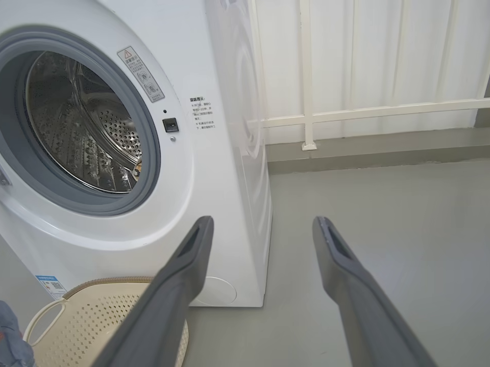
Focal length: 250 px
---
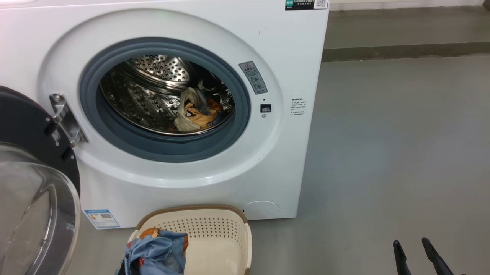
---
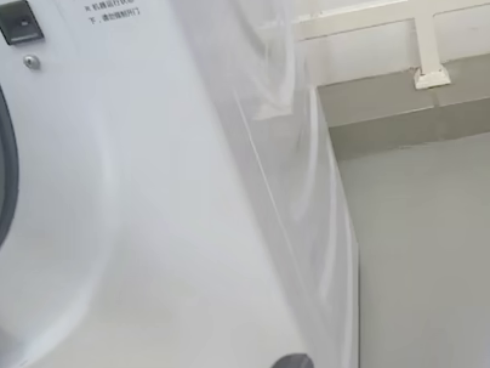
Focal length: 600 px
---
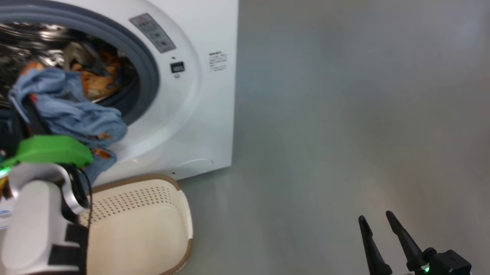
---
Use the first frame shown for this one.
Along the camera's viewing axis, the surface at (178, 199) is 18in out.
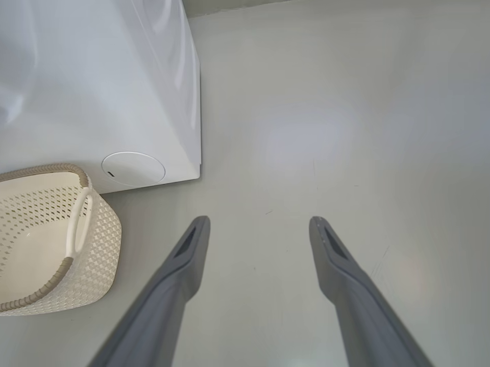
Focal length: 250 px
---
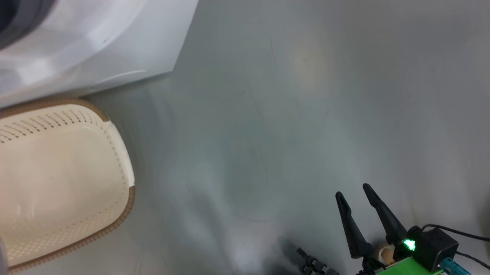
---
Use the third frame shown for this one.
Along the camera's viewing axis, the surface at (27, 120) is 16in out.
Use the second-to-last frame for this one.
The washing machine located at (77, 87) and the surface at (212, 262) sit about 12in from each other.
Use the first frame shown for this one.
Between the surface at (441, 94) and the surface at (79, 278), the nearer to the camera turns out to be the surface at (79, 278).
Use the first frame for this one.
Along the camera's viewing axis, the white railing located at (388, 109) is 41in out.
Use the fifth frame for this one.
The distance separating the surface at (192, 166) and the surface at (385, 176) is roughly 14in.
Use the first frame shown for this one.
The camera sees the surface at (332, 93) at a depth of 43in.
